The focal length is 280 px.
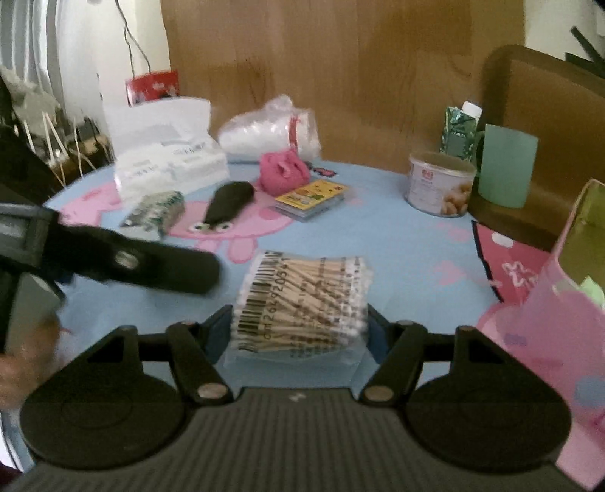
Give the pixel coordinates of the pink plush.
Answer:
(284, 172)

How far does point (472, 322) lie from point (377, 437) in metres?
0.152

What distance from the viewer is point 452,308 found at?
16.8 centimetres

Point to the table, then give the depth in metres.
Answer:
(397, 242), 0.239 metres

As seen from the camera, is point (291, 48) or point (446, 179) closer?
point (446, 179)

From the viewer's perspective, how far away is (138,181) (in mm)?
301

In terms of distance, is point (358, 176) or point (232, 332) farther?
point (358, 176)

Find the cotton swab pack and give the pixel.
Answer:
[303,303]

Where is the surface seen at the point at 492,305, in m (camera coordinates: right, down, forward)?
(0.143, 0.045, 0.163)

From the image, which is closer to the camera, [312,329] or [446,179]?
[312,329]

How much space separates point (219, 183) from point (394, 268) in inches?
10.27

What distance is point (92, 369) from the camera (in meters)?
0.054

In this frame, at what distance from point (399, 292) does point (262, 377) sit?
0.110 m

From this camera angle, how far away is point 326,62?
39.6 cm

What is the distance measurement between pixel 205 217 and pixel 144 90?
1.187 ft

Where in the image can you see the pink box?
(560,303)

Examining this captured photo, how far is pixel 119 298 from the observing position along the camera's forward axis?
0.197 meters

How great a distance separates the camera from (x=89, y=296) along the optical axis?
20.0 centimetres

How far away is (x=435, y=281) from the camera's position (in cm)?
19.3

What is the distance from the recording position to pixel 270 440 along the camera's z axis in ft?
0.140

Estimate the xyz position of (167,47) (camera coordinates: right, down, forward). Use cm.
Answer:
(-32.7, -50.2, 54.0)
